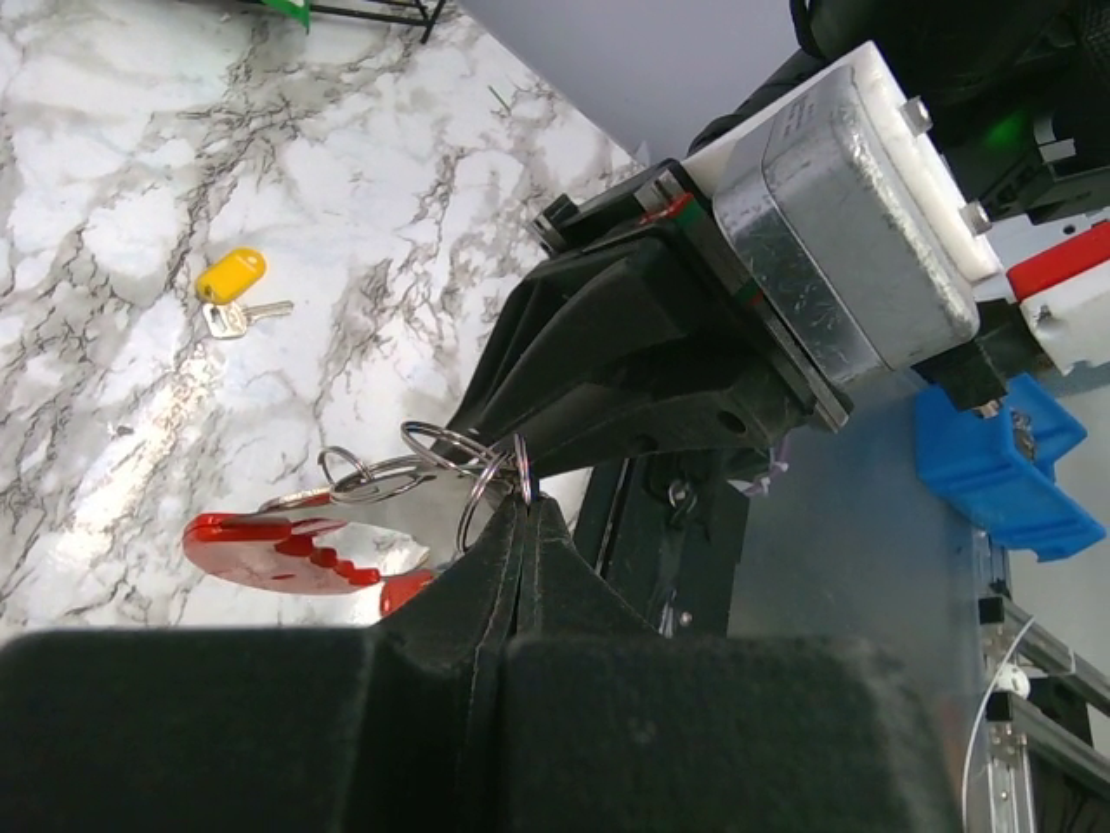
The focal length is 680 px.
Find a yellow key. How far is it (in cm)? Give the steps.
Position in the image: (236, 273)
Edges: (201, 299), (261, 254)
Size in the image = √((261 − 201)² + (299 − 254)²) = 75 px
Real size ≈ 4.8 cm
Distance = focal length × real size ÷ size in the image = 680 × 4.8 ÷ 75 = 43.5 cm
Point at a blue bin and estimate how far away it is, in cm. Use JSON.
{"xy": [973, 464], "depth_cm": 74.4}
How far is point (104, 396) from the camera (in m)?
0.351
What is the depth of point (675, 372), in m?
0.179
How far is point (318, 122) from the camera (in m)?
0.487
